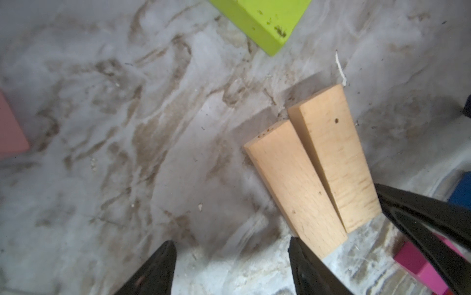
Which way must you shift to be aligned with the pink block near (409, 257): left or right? The pink block near (409, 257)? right.
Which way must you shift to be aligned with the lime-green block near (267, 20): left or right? The lime-green block near (267, 20)? right.
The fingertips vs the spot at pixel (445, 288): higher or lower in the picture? In the picture, the fingertips appear higher than the spot at pixel (445, 288).
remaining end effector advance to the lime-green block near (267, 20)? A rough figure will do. Estimated 3 cm.
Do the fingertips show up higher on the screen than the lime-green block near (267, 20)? No.
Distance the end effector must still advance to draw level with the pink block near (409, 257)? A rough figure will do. Roughly 1 cm ahead of the tips.
